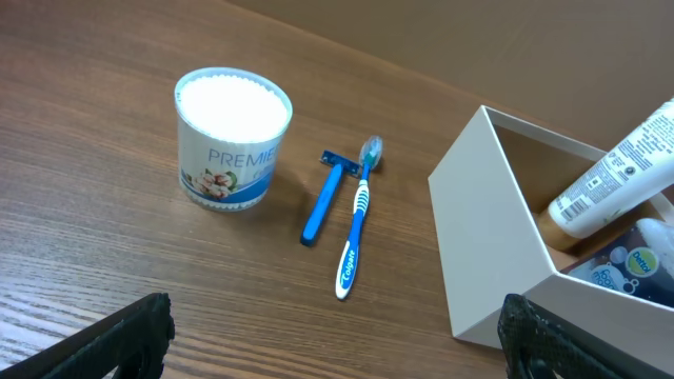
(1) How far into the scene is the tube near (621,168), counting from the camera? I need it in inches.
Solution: 12.3 in.
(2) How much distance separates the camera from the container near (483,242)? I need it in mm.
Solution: 259 mm.
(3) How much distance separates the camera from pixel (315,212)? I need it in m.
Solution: 0.289 m.
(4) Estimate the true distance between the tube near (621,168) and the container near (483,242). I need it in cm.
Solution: 17.1 cm.
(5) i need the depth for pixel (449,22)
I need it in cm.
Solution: 53.5 cm.
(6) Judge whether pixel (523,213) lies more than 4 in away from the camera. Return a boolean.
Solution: True
